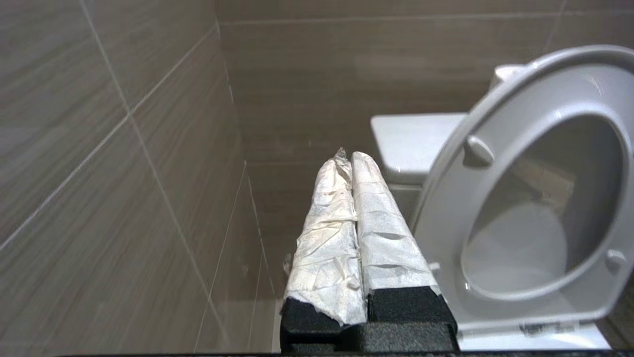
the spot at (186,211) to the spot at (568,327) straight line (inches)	27.9
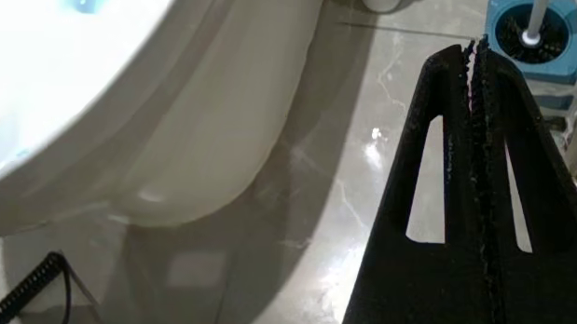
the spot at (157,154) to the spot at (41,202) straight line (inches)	5.3
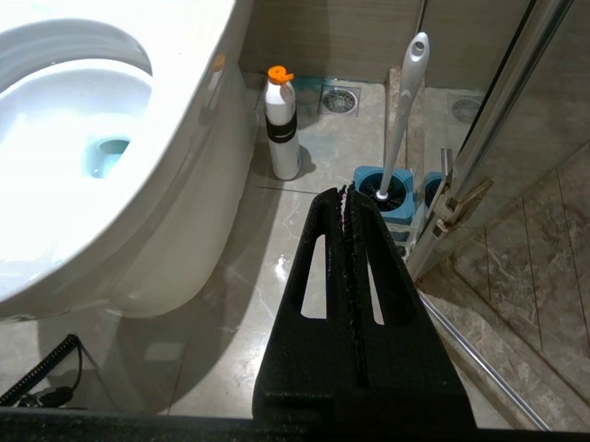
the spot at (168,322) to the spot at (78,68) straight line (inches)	17.7
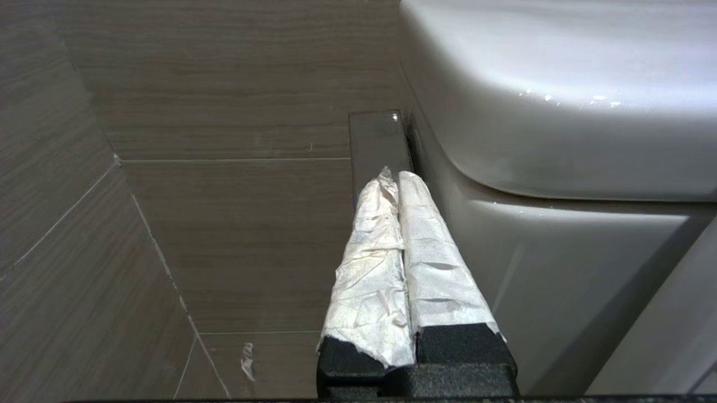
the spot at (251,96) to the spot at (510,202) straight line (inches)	13.3
